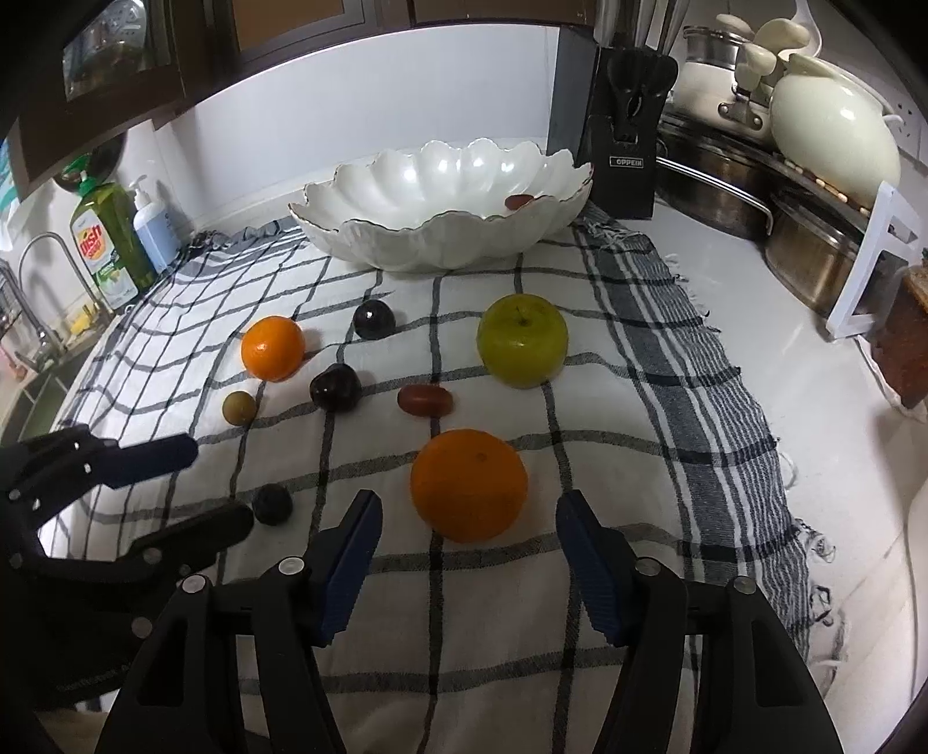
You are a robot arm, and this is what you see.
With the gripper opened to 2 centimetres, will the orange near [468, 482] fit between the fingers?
no
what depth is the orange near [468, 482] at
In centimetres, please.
12.6
